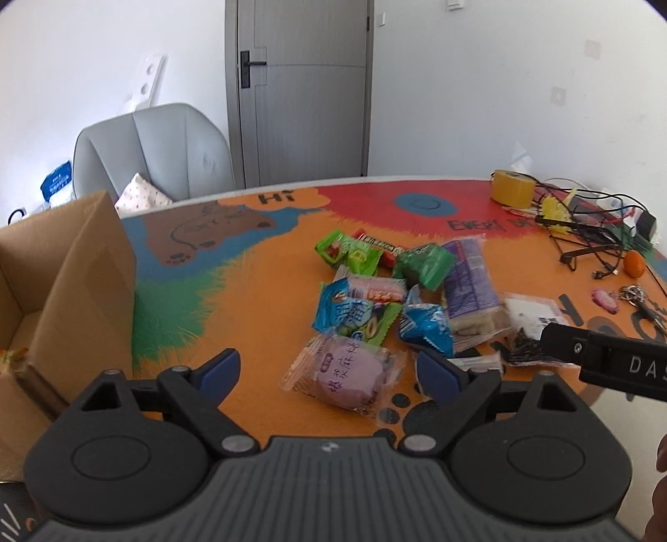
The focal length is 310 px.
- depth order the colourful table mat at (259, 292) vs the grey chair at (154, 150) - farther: grey chair
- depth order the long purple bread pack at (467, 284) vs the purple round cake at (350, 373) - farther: long purple bread pack
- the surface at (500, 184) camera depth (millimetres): 451
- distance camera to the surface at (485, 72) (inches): 31.7
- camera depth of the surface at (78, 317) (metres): 0.111
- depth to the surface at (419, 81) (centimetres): 119.3
